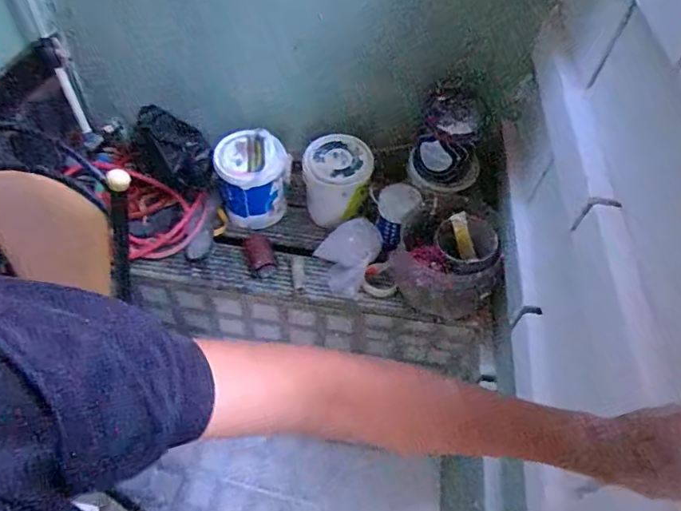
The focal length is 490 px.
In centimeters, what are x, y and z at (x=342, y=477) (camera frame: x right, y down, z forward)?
(0.7, 62.9, 140.3)

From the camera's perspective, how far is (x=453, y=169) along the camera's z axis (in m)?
1.162

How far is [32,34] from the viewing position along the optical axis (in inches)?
44.61

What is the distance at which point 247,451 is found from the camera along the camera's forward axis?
1.429 meters

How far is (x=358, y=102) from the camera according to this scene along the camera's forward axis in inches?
48.94

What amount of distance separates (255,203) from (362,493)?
2.799 ft

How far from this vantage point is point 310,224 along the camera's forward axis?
1.312 metres

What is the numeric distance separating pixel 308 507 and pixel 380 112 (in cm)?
108.2

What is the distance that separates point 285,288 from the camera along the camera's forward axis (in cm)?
122.3

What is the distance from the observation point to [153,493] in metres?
1.366

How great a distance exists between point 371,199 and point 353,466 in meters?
0.766

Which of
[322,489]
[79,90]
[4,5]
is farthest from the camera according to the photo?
[322,489]

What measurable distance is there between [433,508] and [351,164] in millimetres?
943

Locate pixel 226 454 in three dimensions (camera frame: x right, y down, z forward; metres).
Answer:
(-0.328, 0.571, 1.421)

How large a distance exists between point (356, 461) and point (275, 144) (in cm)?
90.9

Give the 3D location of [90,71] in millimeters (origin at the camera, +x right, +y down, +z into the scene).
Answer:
(-619, -457, 1230)

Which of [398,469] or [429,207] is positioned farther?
[398,469]

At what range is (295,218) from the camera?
4.367 ft

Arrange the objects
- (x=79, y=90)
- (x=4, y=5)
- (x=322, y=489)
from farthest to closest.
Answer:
(x=322, y=489), (x=79, y=90), (x=4, y=5)

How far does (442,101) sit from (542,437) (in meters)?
0.874

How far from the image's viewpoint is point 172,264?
1.234 meters

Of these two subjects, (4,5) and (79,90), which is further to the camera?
(79,90)

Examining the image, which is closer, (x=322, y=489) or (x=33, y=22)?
(x=33, y=22)
